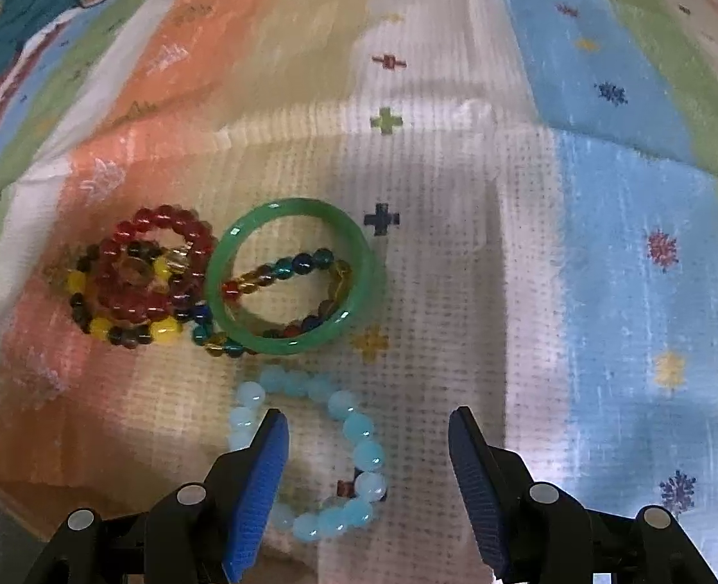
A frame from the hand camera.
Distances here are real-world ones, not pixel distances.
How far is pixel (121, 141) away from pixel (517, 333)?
Best guess: 26.8 centimeters.
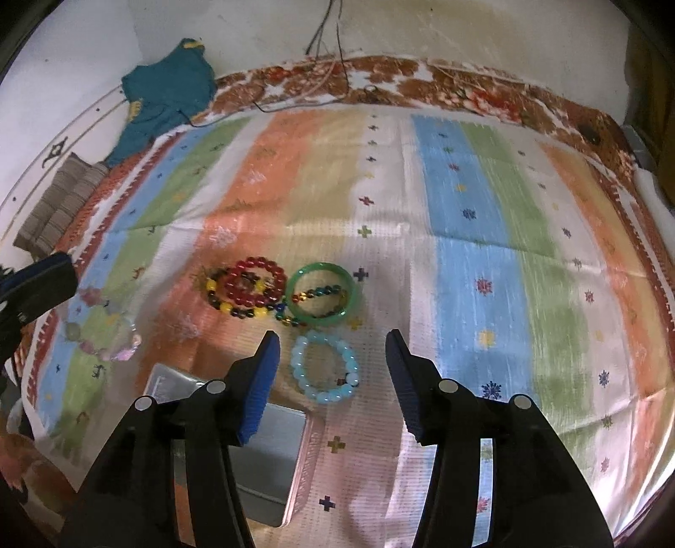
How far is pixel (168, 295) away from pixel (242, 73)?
Best guess: 90.8 centimeters.
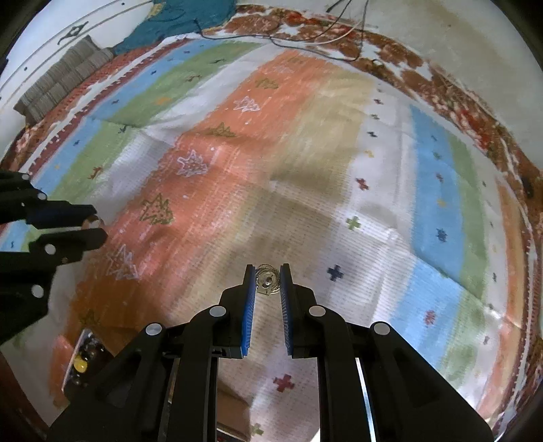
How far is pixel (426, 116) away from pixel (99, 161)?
Best guess: 64.3 centimeters.
